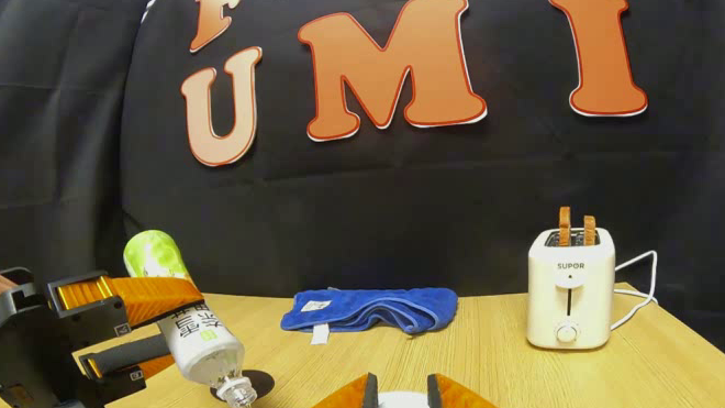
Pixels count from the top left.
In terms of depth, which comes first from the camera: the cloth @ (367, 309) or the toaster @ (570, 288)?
The toaster

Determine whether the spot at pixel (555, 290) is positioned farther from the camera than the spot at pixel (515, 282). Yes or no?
No

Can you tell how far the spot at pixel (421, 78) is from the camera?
~56.8 centimetres

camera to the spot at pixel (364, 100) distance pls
~61.8 centimetres

